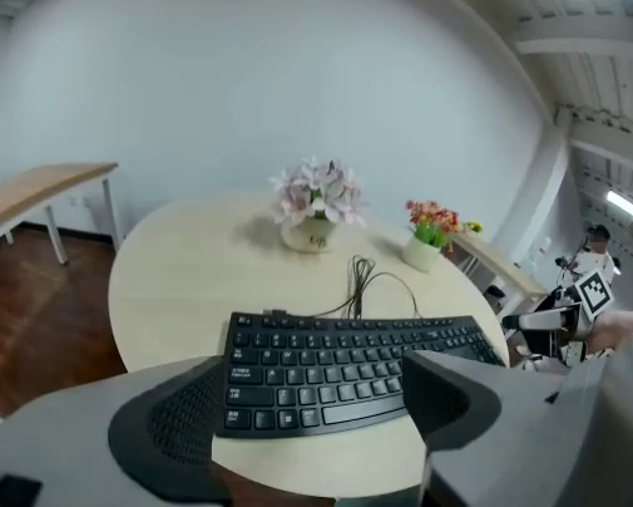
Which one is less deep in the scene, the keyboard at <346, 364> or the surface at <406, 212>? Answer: The keyboard at <346, 364>
